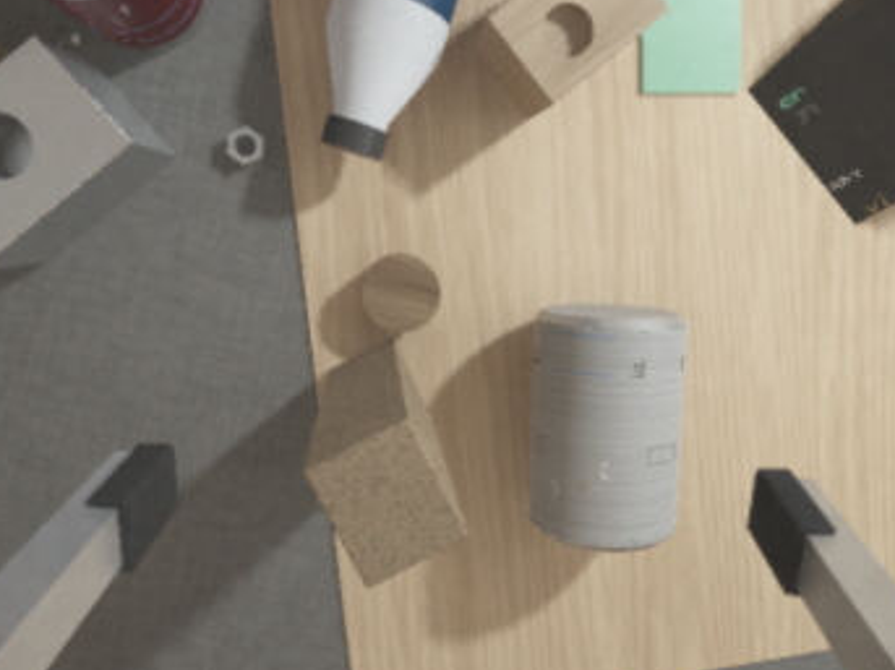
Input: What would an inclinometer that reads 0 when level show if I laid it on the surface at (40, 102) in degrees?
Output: About 0°
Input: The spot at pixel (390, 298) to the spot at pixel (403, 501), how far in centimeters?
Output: About 16.1 cm
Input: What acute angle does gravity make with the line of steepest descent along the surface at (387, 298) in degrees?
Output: About 90°
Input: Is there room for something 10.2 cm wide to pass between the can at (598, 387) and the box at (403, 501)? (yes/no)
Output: No
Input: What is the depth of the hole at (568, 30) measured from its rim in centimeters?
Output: About 1.0 cm
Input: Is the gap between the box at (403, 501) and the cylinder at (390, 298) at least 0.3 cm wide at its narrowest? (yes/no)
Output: Yes
